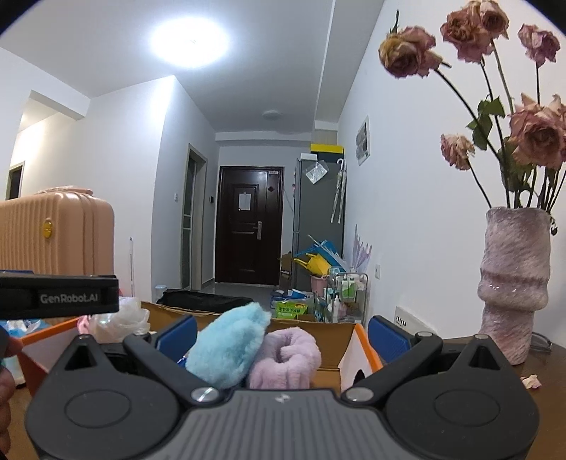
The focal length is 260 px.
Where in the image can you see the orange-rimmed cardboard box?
[366,344]

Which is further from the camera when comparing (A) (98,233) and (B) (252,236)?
(B) (252,236)

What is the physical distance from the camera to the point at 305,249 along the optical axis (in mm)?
2854

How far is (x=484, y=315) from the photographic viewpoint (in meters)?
0.333

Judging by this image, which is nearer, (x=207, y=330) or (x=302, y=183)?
(x=207, y=330)

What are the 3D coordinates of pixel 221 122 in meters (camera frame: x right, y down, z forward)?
(-1.008, -2.140, 3.771)

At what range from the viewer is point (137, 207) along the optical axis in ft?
7.812

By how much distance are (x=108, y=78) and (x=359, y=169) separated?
301.7 cm

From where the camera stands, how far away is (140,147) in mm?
2335

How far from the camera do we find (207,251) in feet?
13.834

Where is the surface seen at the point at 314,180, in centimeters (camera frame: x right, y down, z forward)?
(33.6, -81.6, 280.3)

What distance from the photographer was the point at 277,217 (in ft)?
14.927

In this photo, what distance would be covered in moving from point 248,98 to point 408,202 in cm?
279.1

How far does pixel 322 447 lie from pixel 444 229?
1.029 m

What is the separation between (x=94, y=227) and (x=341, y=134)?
127.86 inches

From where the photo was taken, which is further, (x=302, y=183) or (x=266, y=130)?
(x=266, y=130)

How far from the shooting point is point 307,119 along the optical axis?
3577 mm

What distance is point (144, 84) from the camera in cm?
228.1
